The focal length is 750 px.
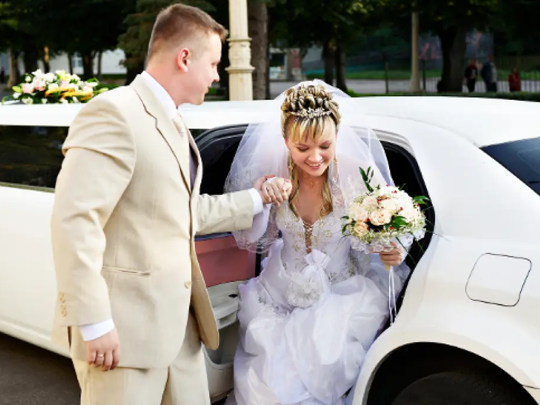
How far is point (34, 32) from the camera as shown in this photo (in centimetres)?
2288

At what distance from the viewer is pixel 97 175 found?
2.19 m

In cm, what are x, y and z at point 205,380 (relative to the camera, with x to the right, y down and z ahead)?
(-23, 64, 269)

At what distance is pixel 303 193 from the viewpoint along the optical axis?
10.9 feet

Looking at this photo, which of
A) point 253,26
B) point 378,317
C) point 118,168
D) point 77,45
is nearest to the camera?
point 118,168

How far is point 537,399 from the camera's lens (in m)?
2.21

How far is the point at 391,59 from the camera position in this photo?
59442 mm

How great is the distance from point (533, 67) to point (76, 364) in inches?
1266

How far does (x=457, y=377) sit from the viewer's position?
2.44 m

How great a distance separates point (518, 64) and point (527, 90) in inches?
70.9

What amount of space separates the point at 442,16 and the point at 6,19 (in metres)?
16.4

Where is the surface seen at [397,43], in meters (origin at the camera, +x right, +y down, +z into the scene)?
(10.54, -13.12, 62.17)

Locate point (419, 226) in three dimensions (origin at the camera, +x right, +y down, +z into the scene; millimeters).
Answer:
(530, 85, 2667)

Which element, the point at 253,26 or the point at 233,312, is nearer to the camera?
the point at 233,312

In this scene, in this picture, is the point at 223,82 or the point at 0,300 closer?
the point at 0,300

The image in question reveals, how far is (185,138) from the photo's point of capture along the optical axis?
254cm

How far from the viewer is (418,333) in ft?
8.26

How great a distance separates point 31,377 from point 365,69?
6090 centimetres

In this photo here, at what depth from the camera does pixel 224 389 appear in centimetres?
324

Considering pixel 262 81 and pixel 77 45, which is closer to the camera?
pixel 262 81

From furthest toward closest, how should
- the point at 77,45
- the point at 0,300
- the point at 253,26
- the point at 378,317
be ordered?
the point at 77,45 > the point at 253,26 > the point at 0,300 > the point at 378,317

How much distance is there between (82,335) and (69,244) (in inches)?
11.7

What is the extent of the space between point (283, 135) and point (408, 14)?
27904mm
